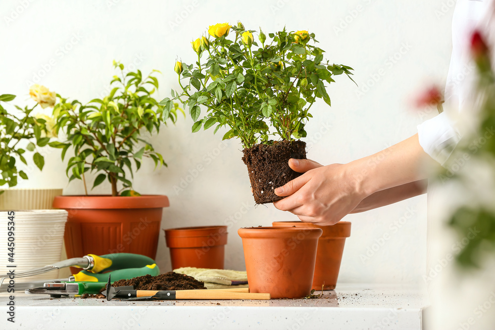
**Question:** Quick one: depth of the rose plant at column 257, row 95?
**Answer:** 83.8 cm

**Question:** Checking: how far is the green potted plant at column 113, row 165 from my camera right now?
**Answer:** 107.6 cm

**Question:** Can you tell how far the tool with wooden handle at column 181, row 294 is from the camera?
**Answer:** 80.0 cm

**Question:** quick q: the surface at column 362, row 227 farther from cam than the soil pile on table at column 162, row 282?
**Answer:** Yes

**Question:** What's the spatial distance between the green potted plant at column 113, row 165 and the tool with wooden handle at column 181, row 294?
**Answer:** 37.6 cm

**Question:** Can you tell how far the surface at column 401, row 232 is from the camera?
**Answer:** 108.7 cm

